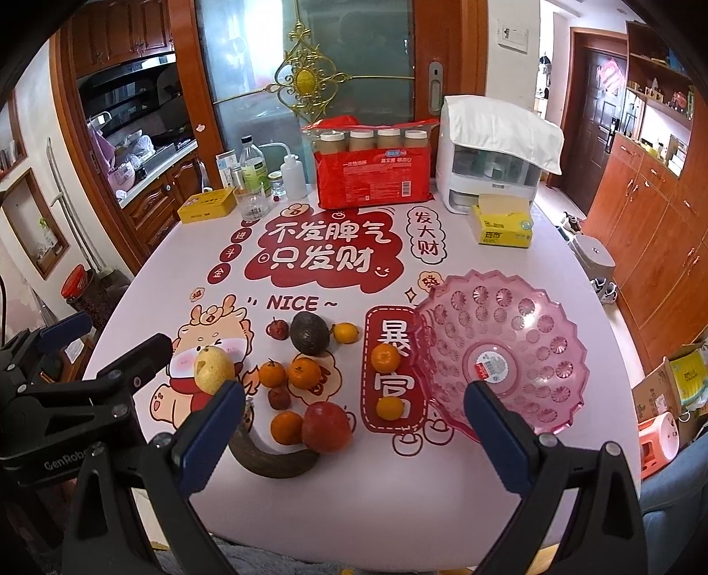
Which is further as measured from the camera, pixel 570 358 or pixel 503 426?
pixel 570 358

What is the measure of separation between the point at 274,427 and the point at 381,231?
45.5 cm

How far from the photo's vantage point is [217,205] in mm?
665

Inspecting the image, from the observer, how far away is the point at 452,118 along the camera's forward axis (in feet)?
1.40

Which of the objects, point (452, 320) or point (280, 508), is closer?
point (280, 508)

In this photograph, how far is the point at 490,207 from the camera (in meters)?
0.52

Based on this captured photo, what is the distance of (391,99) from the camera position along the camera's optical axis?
585 mm

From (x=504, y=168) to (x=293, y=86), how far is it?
1.956 feet

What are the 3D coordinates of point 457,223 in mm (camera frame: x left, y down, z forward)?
(-246, -196, 597)

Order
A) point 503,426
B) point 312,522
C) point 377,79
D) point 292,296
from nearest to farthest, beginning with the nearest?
point 503,426 < point 312,522 < point 292,296 < point 377,79

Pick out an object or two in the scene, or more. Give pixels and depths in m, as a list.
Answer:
- table (442,486): 0.267 m
- whole pink bowl (500,354): 0.374 m

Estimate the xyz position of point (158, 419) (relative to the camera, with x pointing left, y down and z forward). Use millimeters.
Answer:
(321, 188, 326)

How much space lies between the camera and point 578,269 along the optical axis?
485mm

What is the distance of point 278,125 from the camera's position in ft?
2.16

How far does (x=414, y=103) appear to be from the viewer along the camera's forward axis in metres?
0.57

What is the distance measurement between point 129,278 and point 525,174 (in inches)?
71.16

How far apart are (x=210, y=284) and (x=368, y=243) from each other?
0.35m

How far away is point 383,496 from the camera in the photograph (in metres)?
0.27
